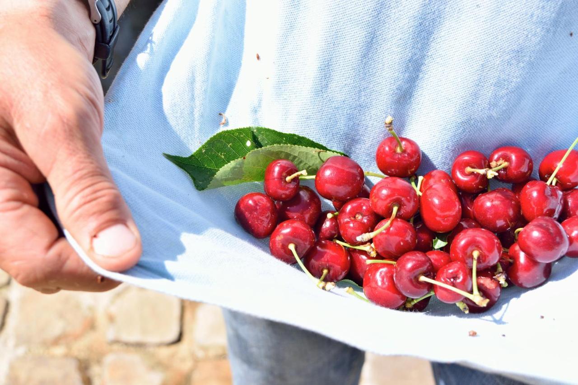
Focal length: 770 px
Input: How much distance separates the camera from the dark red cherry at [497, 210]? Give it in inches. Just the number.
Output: 14.8
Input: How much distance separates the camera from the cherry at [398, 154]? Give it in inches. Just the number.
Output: 15.4
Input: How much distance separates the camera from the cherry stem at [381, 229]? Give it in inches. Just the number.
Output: 14.4
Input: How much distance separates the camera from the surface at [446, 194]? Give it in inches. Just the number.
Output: 14.8
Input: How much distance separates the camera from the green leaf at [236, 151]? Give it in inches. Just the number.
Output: 15.8
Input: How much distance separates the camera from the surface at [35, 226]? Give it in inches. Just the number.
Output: 13.6
